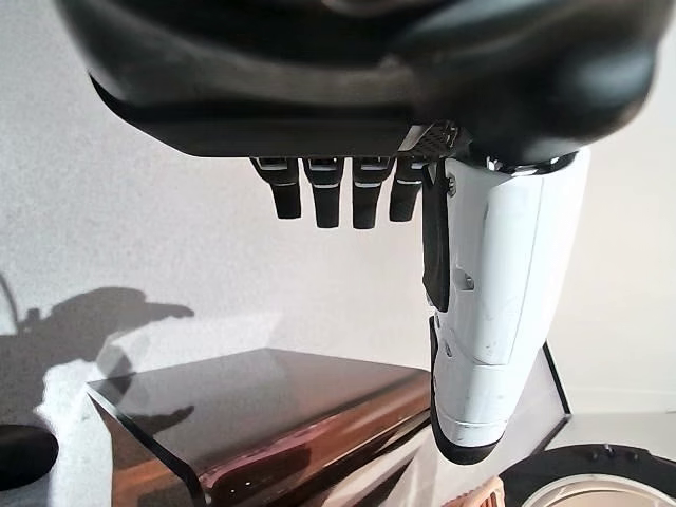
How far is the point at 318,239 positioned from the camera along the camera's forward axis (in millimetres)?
772

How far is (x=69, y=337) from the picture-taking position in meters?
0.433

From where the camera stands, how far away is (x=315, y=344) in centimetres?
69.0

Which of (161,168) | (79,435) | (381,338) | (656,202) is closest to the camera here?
(79,435)

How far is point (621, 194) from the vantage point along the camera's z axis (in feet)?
4.004

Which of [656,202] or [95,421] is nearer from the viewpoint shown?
[95,421]

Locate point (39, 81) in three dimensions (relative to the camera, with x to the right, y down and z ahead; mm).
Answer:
(-442, -239, 484)

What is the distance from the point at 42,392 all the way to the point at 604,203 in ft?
5.243

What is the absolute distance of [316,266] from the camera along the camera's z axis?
74.6 cm

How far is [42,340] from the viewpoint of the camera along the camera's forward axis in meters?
0.415

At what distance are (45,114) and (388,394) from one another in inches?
23.20

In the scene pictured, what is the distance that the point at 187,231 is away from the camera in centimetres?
57.2

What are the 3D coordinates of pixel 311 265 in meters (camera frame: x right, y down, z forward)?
(-0.079, 0.037, 0.737)

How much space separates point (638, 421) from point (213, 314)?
1.593 metres

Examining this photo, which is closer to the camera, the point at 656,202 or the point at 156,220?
the point at 156,220

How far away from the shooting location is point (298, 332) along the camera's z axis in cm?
67.0

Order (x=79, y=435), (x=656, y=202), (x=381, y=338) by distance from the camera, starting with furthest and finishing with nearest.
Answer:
(x=656, y=202)
(x=381, y=338)
(x=79, y=435)

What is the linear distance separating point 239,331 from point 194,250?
0.511ft

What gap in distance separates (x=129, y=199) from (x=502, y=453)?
1.198 meters

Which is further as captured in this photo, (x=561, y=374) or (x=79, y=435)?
(x=561, y=374)

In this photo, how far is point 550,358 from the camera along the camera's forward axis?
149.4 cm

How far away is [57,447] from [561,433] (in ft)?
5.207

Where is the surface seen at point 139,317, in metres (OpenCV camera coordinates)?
(-0.299, 0.099, 0.491)
